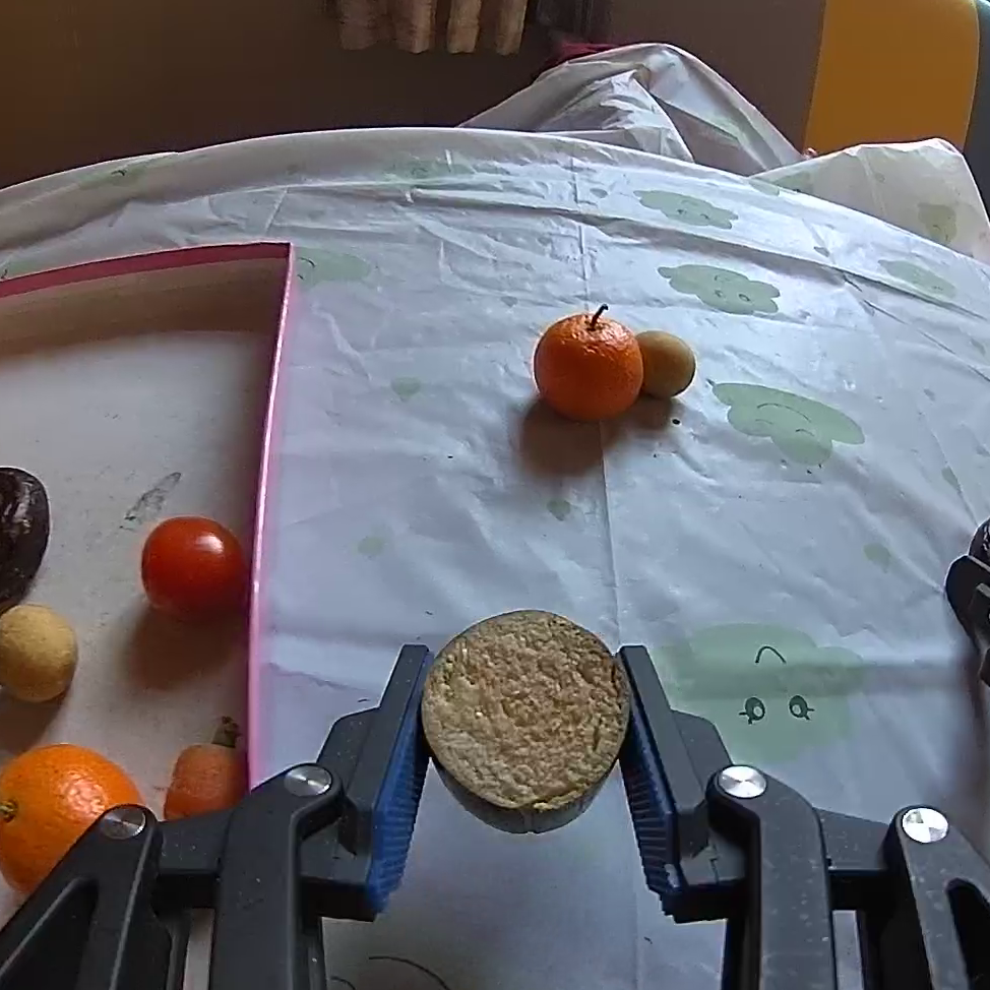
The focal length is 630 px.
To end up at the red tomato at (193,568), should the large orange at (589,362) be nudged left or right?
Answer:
left
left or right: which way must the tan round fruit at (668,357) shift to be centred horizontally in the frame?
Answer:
left
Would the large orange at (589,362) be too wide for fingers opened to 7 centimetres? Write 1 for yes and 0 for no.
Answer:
0
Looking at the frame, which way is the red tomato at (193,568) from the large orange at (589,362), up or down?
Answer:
down
